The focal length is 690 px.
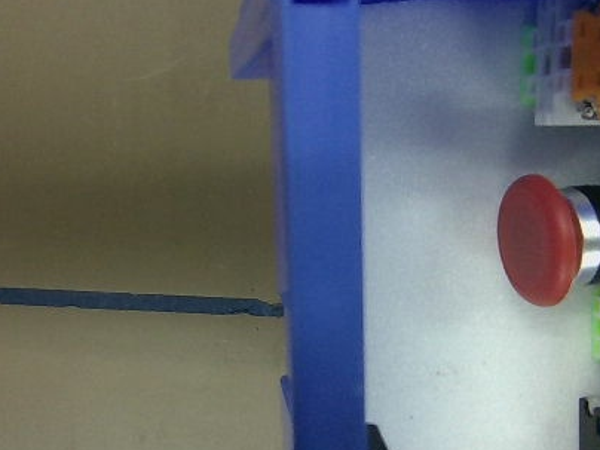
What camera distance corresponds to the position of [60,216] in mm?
378

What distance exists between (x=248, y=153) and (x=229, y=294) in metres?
0.08

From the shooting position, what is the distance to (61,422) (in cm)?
40.2

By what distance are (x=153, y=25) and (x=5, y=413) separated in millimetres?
240

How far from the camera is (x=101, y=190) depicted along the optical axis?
0.37 meters

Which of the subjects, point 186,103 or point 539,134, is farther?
point 186,103

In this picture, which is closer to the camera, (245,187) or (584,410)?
(584,410)

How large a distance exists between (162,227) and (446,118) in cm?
20.6

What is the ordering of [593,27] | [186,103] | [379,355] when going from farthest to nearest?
[186,103] → [379,355] → [593,27]

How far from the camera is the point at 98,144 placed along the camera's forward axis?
369 millimetres

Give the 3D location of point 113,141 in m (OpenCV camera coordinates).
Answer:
(-0.101, -0.045, 0.369)

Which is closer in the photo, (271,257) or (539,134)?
(539,134)

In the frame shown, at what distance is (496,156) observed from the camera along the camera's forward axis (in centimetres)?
21.8

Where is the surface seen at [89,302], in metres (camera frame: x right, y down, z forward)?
(-0.119, 0.044, 0.387)

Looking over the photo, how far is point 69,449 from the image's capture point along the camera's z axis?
40.5cm

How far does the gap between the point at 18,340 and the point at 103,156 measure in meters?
0.12

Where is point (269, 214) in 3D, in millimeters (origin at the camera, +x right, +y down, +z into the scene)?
(-17, -6, 376)

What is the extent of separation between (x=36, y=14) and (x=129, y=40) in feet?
0.17

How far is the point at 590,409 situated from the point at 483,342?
41 mm

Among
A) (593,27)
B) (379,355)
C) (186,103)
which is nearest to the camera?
(593,27)

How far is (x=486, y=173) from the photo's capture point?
218 mm

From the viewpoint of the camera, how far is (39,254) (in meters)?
0.38

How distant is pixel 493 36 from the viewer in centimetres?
21.1
